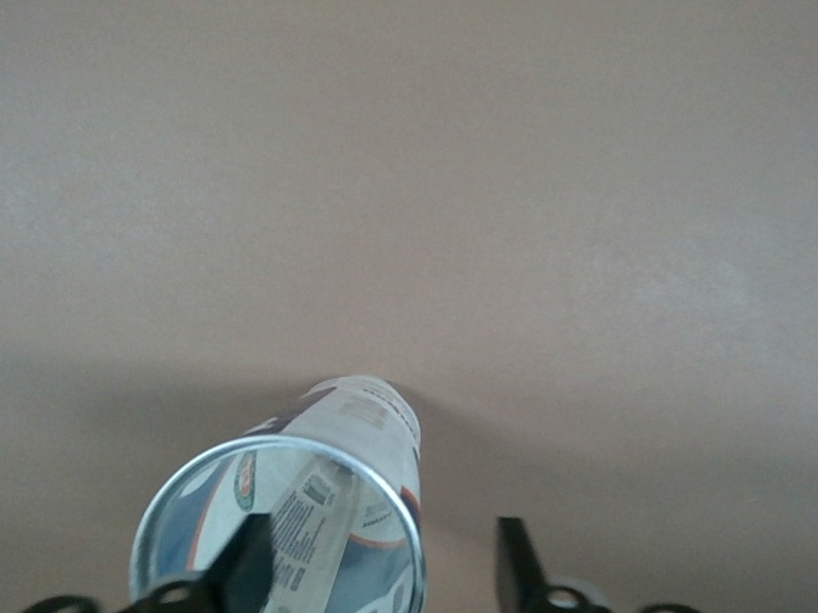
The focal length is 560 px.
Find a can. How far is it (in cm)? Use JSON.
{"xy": [362, 557], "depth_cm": 21.0}
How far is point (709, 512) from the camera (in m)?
0.356
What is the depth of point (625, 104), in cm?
34.6
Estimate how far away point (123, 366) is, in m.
0.349
